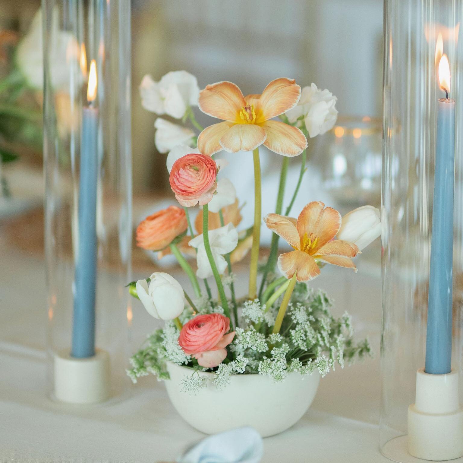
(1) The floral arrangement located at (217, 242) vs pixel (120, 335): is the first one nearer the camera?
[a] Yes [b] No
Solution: [a] Yes
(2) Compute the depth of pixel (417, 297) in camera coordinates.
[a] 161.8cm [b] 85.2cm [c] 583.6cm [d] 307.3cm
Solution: [b] 85.2cm
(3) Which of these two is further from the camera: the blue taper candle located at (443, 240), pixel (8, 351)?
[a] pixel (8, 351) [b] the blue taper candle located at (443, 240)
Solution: [a] pixel (8, 351)
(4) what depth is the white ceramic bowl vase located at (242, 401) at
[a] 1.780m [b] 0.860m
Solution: [b] 0.860m
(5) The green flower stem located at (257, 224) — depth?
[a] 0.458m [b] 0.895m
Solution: [b] 0.895m
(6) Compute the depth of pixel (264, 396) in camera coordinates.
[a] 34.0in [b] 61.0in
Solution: [a] 34.0in
